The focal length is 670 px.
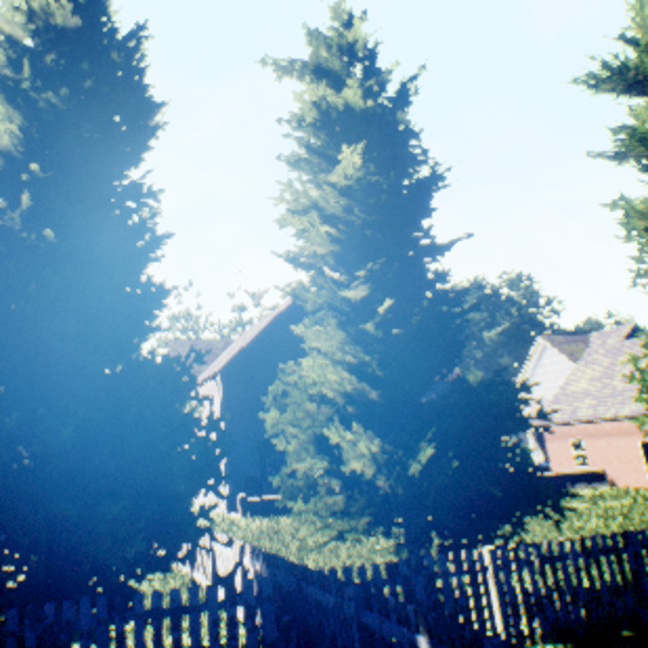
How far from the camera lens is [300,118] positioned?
14.2 m

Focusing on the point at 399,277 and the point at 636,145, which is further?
the point at 636,145

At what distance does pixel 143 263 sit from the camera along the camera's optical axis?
432 inches

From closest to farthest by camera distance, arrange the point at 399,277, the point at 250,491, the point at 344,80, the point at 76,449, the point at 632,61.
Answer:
the point at 76,449 → the point at 399,277 → the point at 344,80 → the point at 632,61 → the point at 250,491

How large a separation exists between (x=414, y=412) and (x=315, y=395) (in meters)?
2.11

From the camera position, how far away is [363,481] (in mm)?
13937

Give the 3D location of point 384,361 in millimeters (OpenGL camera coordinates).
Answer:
(1048, -615, -13089)

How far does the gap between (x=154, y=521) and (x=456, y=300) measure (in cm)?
659

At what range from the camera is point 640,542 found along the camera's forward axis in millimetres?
11656

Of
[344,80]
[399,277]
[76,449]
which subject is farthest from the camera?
[344,80]

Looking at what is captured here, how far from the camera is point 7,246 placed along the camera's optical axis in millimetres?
9645

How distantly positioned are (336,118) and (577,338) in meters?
58.2

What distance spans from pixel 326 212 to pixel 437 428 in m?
4.55

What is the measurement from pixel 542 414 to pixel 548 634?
351 centimetres

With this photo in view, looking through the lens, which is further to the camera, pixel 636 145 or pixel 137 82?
pixel 636 145

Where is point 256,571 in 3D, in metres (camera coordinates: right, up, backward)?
(-1.14, -3.79, -11.32)

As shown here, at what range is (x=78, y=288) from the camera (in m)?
9.69

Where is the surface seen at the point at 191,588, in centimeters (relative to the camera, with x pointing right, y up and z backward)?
(-166, -312, -861)

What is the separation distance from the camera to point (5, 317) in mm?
9315

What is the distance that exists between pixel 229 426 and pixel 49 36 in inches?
1082

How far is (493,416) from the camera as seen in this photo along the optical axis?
12590 mm

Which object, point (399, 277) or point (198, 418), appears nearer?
point (198, 418)

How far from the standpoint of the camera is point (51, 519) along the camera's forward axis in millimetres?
8805
